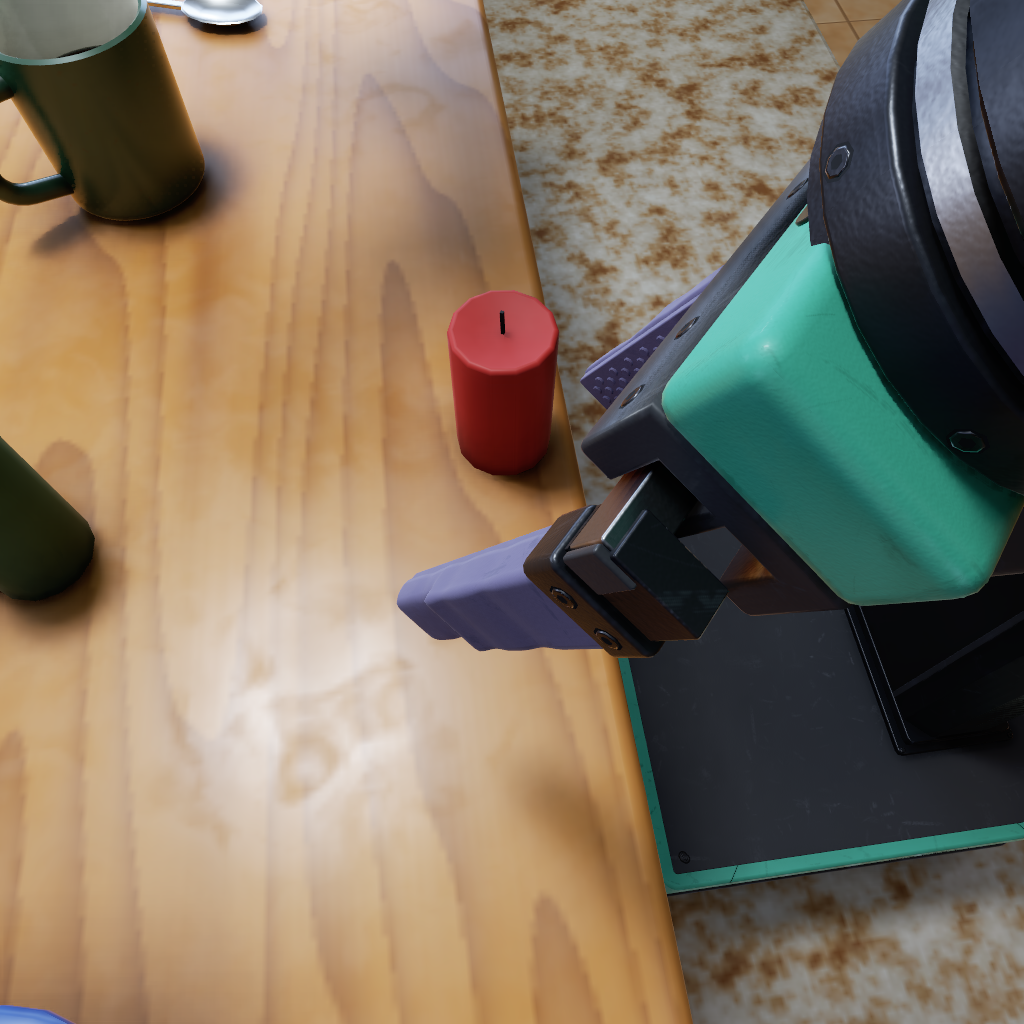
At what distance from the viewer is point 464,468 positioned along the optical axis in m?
0.359

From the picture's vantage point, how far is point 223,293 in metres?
0.409

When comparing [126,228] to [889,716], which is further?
[889,716]

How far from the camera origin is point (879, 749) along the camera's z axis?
79.6cm

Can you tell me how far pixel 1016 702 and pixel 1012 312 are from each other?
73.7cm

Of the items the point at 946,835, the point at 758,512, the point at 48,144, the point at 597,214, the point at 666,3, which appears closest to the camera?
the point at 758,512

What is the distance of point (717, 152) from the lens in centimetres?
160.5

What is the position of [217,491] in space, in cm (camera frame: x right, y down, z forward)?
(-13.4, -0.9, 35.2)

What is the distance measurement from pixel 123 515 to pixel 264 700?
0.367 ft

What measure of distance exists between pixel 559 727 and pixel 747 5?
2099mm

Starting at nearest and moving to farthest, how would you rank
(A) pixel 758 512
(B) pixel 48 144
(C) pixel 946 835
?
1. (A) pixel 758 512
2. (B) pixel 48 144
3. (C) pixel 946 835

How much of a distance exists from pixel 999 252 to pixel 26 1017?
21.0cm

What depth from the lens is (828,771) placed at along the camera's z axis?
786 millimetres

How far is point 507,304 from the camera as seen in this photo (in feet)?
1.018

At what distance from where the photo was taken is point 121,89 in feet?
1.225

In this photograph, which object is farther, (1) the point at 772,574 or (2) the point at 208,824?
(2) the point at 208,824

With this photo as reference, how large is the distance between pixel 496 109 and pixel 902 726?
69.3 centimetres

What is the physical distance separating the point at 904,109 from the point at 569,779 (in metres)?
0.260

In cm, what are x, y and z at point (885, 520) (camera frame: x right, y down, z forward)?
(4.0, 0.1, 8.4)

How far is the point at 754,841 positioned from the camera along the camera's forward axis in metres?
0.754

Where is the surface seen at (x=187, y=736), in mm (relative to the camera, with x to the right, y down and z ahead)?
(-126, 87, 300)

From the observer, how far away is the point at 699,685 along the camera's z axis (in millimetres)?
827

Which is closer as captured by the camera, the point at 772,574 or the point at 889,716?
the point at 772,574
